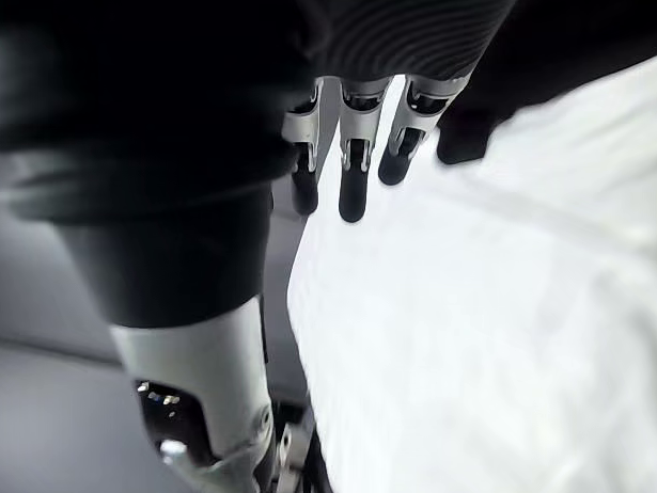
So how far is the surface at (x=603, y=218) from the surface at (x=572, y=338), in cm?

Approximately 8.6 cm

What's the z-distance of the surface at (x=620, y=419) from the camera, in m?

Approximately 0.197 m

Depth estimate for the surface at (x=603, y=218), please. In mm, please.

Approximately 229 mm

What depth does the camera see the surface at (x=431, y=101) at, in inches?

Approximately 4.7 in

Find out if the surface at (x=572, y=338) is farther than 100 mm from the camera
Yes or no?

Yes

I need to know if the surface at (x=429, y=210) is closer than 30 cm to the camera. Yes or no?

No

